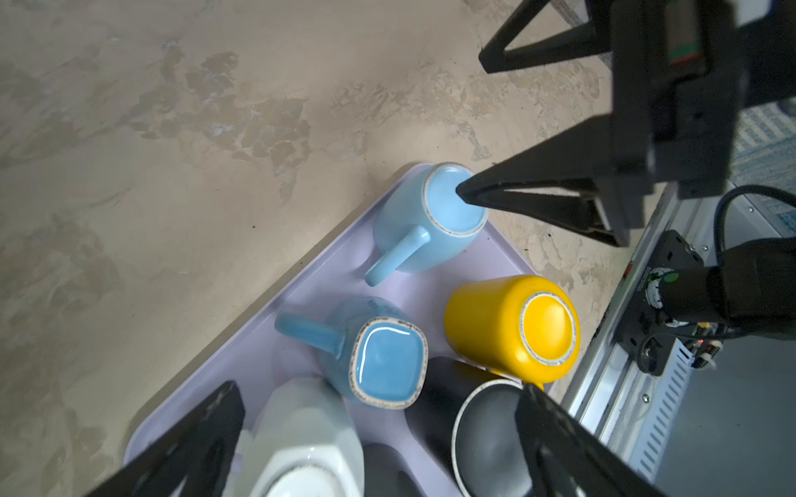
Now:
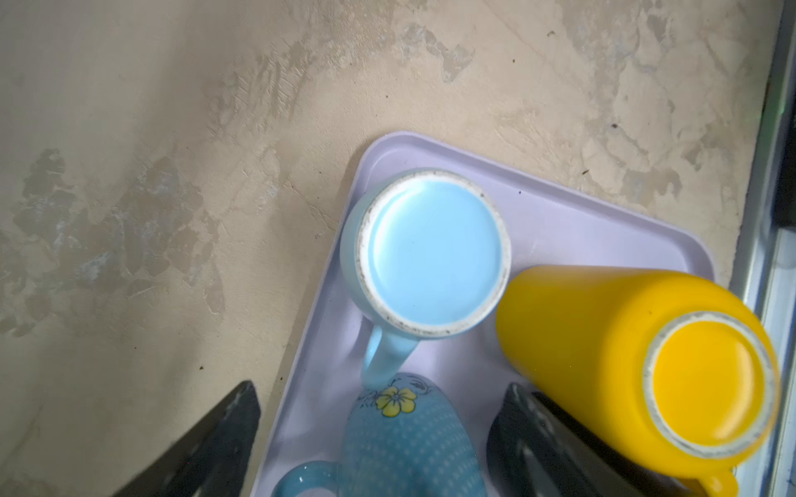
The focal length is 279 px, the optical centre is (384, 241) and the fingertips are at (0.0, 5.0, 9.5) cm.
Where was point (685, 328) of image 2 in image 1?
[537, 298]
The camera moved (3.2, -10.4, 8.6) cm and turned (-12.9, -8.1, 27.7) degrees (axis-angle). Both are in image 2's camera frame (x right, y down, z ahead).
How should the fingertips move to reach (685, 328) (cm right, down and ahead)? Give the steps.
Match in image 1: (537, 298)
Lens distortion: small
Without the rotation = (537, 298) rotated by (12.9, 8.1, -27.7) degrees = (588, 143)
Shift in y = 143 - 328 = -185 px
Pixels from centre = 143 - 241 = -98 px
Depth = (focal length · move down - pixels from centre · move ahead) / shift = (279 · (-10.4) - (-98) · 8.6) / (-185) = (-2901.6 - (-842.8)) / (-185) = -2058.8 / (-185) = 11.1 cm
Right of the camera ≈ 12.0 cm
Down from the camera ≈ 3.3 cm
From the fingertips = (right, down, depth) - fingertips = (12.0, 3.3, 11.1) - (0.0, 5.0, 9.5) = (12.0, -1.7, 1.6) cm
Between the fingers? no
